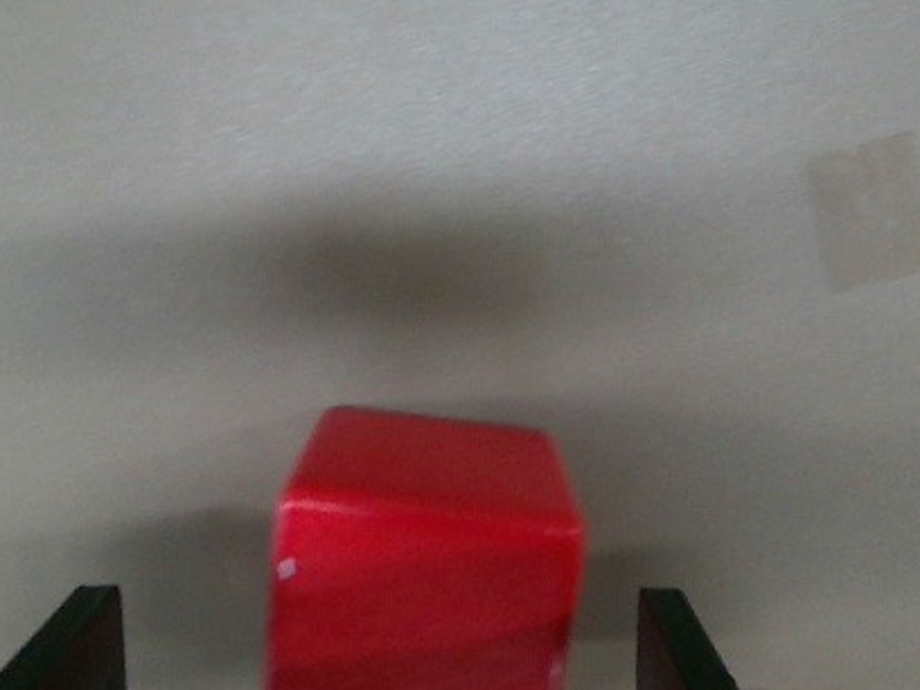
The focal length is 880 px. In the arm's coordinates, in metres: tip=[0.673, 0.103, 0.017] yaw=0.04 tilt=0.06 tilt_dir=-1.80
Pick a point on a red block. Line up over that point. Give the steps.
Red block: pixel (420, 596)
Spot straight below the gripper: (382, 608)
Offset right in the image ≈ 0.009 m
Offset up in the image ≈ 0.014 m
Image right, in the arm's axes = (cos(yaw), sin(yaw)) = (cos(0.04), sin(0.04)) = (0.999, 0.040)
Image up, in the arm's axes = (-sin(yaw), cos(yaw)) = (-0.040, 0.999)
Move = offset right * image right + offset up * image up = 0.009 * (0.999, 0.040) + 0.014 * (-0.040, 0.999) = (0.008, 0.014) m
Goal = tip + move = (0.673, 0.103) + (0.008, 0.014) = (0.681, 0.117) m
Distance to move = sqrt(0.008^2 + 0.014^2) = 0.016 m
Lined up to begin with (within 0.02 m)? 0.016 < 0.02, so yes
